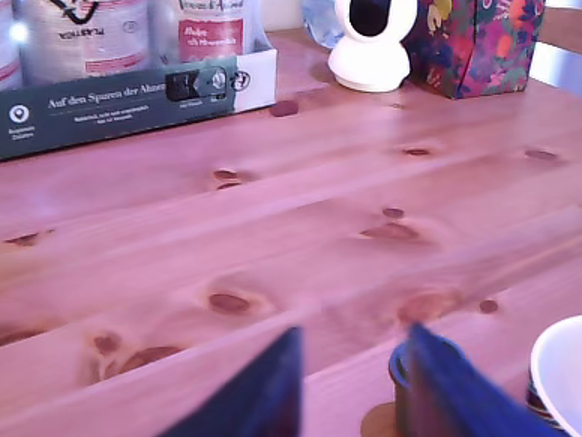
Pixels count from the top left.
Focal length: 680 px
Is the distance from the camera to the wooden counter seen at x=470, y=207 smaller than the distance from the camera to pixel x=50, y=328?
nope

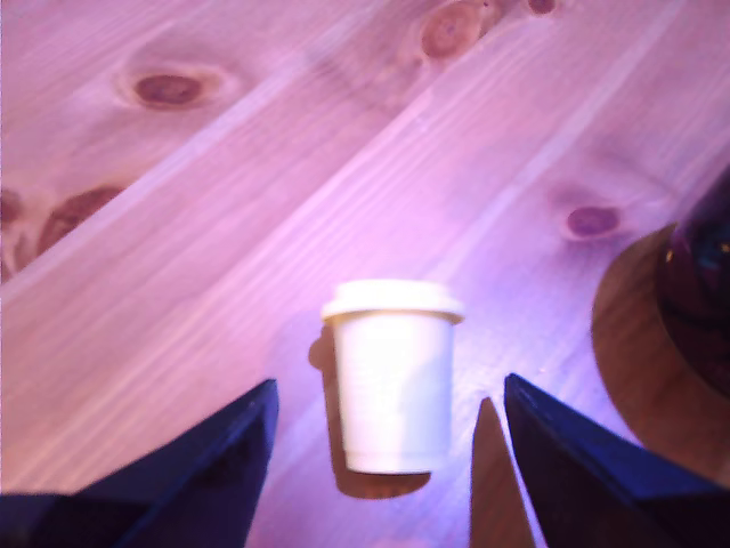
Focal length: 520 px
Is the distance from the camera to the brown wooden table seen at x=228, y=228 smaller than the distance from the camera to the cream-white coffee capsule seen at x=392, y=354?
nope

